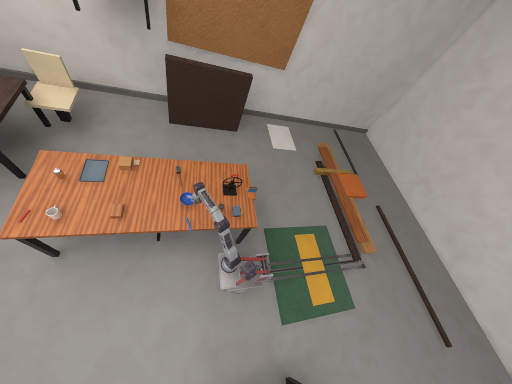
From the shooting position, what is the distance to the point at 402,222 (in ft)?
15.075

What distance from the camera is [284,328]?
2731mm

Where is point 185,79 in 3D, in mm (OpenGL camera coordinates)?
(-1170, 1867, -3309)

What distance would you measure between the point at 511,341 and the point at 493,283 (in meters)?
0.918

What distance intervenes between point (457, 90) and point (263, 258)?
17.381 feet

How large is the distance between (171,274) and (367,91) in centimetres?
575.9

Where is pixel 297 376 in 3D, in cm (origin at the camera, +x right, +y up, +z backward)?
(52.0, -231.3, -249.9)

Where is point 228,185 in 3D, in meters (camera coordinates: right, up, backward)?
(-0.356, 0.084, -2.579)

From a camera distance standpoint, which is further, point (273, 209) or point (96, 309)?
point (273, 209)

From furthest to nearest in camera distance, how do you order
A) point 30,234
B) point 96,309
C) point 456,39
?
point 456,39 > point 96,309 > point 30,234

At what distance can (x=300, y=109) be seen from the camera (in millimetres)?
5083

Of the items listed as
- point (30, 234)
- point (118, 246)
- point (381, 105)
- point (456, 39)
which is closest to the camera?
point (30, 234)

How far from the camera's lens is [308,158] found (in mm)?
4752

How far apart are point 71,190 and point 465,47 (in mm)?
7089

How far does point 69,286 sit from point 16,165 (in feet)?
6.335

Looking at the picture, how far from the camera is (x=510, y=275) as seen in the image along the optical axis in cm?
342.1

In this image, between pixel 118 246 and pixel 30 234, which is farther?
pixel 118 246

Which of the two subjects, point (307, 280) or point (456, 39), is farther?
point (456, 39)

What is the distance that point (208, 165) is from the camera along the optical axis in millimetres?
2791

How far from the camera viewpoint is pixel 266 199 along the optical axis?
3.759m

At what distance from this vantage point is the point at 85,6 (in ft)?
9.460

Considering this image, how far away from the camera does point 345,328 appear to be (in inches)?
117.28

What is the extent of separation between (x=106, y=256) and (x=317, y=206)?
3541 millimetres
